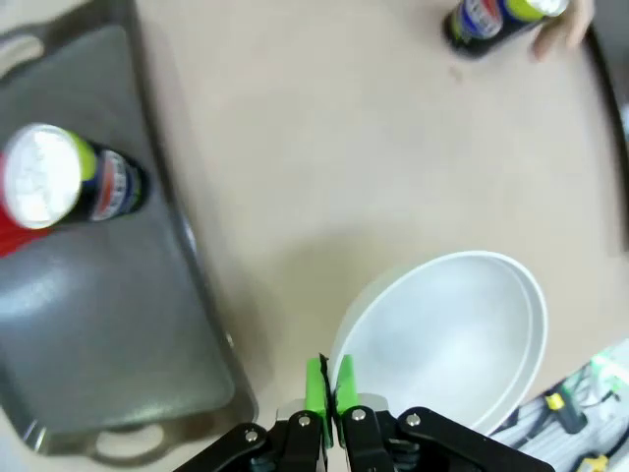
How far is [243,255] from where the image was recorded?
0.273 m

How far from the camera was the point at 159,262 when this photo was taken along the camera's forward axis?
262mm

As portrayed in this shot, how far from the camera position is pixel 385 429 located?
10.4cm

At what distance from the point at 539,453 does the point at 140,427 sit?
71.9 centimetres

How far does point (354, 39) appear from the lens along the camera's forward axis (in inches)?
10.03

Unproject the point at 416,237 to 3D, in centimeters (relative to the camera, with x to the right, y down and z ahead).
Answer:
(8.5, -0.3, 28.7)

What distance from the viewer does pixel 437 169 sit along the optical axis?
280mm

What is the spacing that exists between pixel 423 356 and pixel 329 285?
0.400ft

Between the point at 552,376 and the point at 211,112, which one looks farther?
the point at 552,376

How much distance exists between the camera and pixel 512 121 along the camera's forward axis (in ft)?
0.922

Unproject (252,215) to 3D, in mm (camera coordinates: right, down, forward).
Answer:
(-47, -20, 269)

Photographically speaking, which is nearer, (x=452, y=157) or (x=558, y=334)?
(x=452, y=157)

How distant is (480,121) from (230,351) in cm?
28.4

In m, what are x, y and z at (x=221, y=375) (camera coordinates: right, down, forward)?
(-0.079, 0.114, 0.283)

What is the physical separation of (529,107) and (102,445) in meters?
0.531

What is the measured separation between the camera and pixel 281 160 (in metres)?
0.265

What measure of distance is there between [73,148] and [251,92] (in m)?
0.151

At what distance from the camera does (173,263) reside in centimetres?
26.4

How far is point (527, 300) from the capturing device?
154 mm

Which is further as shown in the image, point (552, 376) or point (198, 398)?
point (552, 376)

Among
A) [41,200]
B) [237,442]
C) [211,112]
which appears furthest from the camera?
[211,112]

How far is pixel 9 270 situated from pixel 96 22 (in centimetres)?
23.6

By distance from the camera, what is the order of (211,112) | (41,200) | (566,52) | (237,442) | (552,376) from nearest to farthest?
(237,442) → (41,200) → (211,112) → (566,52) → (552,376)
